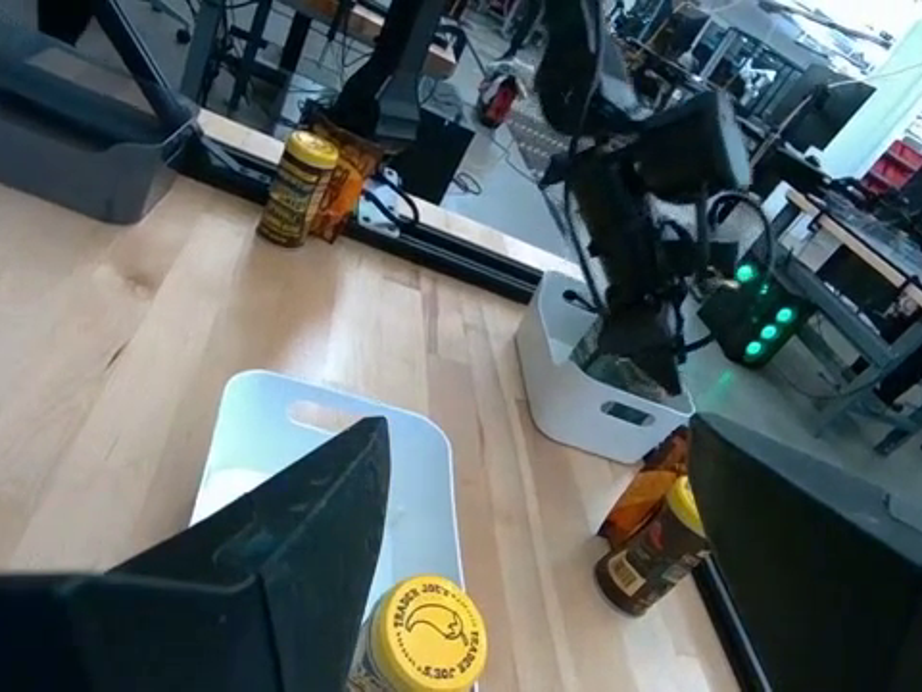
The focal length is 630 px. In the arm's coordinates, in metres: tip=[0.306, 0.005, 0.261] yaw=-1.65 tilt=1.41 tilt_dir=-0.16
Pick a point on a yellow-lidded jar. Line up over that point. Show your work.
Yellow-lidded jar: pixel (423, 650)
Where the gripper would land: below the picture
Error right in the picture: about 0.043 m
Error up in the picture: about 0.063 m
Picture right, in the arm's axes = (cos(yaw), sin(yaw)) = (cos(-1.65), sin(-1.65)) = (-0.079, -0.997)
Picture up, in the arm's axes = (-sin(yaw), cos(yaw)) = (0.997, -0.079)
Move = error right * picture right + error up * picture up = 0.043 * (-0.079, -0.997) + 0.063 * (0.997, -0.079) = (0.059, -0.048) m
Goal = tip + move = (0.306, 0.005) + (0.059, -0.048) = (0.365, -0.043) m
Length of the move = sqrt(0.059^2 + (-0.048)^2) = 0.076 m
Lined up before moving (within 0.02 m)? 0.076 >= 0.02, so no
